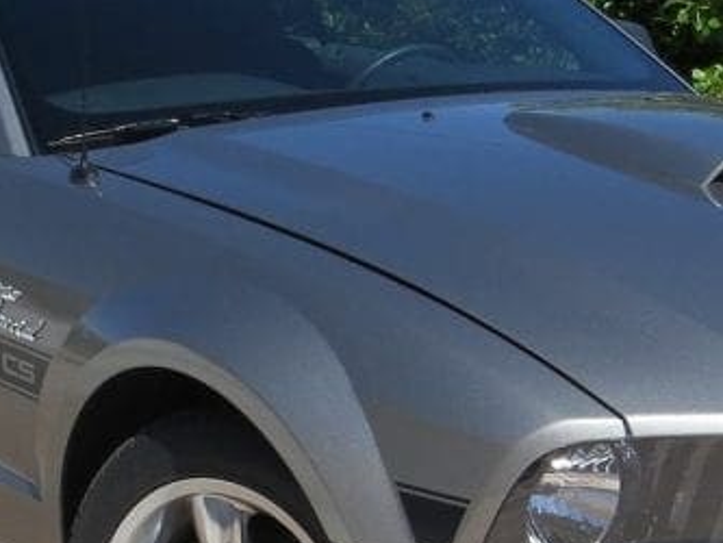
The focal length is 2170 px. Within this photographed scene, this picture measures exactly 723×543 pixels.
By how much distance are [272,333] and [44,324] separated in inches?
24.1

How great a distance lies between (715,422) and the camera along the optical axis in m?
2.87

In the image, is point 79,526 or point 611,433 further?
point 79,526

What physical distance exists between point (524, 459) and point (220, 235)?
0.81m

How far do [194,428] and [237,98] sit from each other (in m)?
0.93

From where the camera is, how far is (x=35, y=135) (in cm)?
397

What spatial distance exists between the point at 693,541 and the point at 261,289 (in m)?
0.79

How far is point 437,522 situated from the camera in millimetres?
2961

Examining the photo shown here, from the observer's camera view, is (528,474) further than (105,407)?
No

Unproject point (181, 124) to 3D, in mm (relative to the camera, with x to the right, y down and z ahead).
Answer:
(-329, -267, 4004)

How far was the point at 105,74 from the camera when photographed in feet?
13.6

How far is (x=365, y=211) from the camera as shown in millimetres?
3442

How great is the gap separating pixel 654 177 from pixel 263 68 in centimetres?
94

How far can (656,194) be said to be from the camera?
355 centimetres

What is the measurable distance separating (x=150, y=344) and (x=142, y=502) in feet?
0.87

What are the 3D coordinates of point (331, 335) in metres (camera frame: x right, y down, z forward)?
(-0.04, 0.09, 3.17)

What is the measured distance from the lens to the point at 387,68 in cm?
436

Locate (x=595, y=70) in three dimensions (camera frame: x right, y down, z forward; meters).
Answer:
(0.50, -0.43, 4.69)

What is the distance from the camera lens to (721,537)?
9.57ft

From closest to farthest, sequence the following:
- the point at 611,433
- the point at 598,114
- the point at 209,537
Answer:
the point at 611,433
the point at 209,537
the point at 598,114

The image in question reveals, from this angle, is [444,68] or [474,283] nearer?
[474,283]

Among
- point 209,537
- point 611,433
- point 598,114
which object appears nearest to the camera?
point 611,433

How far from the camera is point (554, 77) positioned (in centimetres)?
458
